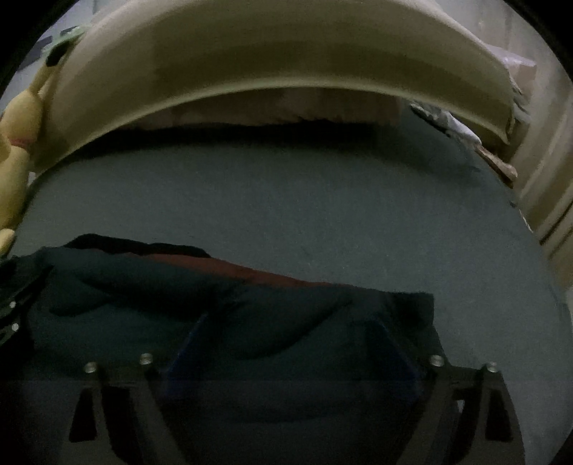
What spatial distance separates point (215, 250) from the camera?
0.604 ft

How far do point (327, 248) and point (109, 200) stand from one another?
0.903ft

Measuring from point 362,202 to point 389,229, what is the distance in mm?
46

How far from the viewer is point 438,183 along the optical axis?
300 mm

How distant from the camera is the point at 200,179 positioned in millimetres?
236

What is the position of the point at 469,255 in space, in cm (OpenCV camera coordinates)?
(23.8, 0.7, 21.4)

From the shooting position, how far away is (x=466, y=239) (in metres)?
0.230

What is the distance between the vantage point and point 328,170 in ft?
0.886

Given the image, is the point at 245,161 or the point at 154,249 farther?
the point at 245,161

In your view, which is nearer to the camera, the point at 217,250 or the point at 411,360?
the point at 411,360

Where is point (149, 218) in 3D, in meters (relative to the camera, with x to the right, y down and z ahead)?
(-0.147, -0.034, 0.195)

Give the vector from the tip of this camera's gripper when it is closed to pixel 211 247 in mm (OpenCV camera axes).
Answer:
(-69, -39, 56)

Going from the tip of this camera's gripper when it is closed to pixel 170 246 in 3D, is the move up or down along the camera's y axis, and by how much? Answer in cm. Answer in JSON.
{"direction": "up", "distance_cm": 4.0}

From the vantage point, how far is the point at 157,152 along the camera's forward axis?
26.9 cm

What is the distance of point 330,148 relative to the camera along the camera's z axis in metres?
0.306

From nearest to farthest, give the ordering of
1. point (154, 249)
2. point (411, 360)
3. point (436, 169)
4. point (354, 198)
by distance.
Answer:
point (411, 360)
point (154, 249)
point (354, 198)
point (436, 169)

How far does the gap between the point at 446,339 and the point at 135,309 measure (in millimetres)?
265

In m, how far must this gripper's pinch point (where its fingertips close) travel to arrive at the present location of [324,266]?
0.068

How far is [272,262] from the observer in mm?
183

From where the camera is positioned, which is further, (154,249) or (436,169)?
(436,169)

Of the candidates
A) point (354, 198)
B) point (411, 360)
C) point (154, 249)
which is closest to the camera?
point (411, 360)

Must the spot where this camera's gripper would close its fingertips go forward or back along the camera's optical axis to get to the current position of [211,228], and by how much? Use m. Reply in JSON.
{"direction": "forward", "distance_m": 0.067}

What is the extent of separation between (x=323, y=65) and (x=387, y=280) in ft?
0.718

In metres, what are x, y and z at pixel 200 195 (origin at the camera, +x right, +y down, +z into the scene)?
(-0.097, -0.060, 0.221)

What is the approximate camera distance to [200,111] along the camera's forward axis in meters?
0.258

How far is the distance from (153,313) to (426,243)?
0.275 metres

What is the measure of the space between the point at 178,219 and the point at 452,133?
77.3 centimetres
